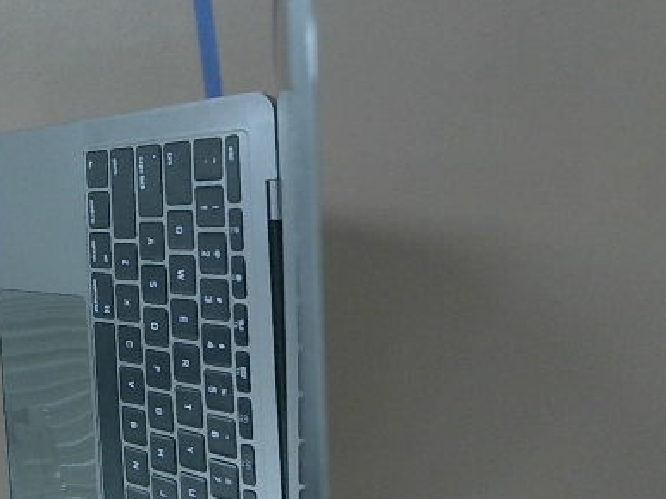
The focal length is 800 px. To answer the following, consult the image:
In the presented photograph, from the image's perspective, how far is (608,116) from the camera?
40.9 cm

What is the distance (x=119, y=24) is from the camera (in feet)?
1.473

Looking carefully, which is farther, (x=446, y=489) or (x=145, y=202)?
(x=446, y=489)

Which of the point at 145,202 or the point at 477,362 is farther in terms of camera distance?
the point at 477,362

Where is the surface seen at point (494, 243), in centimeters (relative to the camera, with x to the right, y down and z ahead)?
(8.2, -0.3, 42.0)

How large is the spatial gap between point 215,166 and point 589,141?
205 millimetres

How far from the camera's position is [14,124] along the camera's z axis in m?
0.462

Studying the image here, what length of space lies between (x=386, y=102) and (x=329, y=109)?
1.19 inches

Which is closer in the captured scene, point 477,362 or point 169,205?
point 169,205

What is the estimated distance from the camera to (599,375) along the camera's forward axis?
1.358 feet

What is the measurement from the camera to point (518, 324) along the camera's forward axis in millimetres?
420

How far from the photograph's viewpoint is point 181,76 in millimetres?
444

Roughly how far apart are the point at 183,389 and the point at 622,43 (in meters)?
0.270

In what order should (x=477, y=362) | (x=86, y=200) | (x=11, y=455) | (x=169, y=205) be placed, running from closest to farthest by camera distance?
(x=169, y=205), (x=86, y=200), (x=11, y=455), (x=477, y=362)

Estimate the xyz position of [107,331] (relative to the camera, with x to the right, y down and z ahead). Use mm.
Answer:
(-100, 36, 346)

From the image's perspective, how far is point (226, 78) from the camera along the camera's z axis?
44.0cm

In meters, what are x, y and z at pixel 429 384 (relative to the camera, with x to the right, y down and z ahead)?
(0.050, 0.071, 0.428)

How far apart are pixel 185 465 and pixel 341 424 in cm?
13.2

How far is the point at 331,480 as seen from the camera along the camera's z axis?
439mm

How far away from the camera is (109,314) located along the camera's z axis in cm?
34.4

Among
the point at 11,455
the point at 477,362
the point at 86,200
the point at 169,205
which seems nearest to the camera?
the point at 169,205

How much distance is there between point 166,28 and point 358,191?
0.144 m
